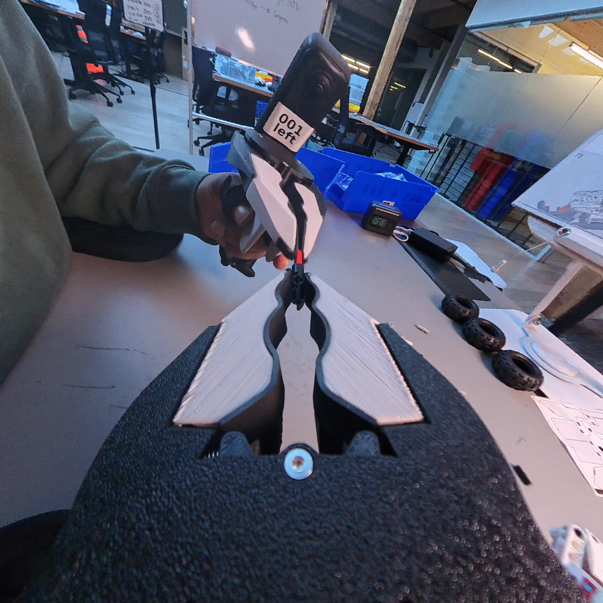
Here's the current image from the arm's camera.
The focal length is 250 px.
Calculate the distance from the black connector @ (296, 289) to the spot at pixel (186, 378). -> Around 2.9 inches.
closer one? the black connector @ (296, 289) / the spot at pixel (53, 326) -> The black connector @ (296, 289).
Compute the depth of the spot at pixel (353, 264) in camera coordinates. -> Around 18.2 inches.
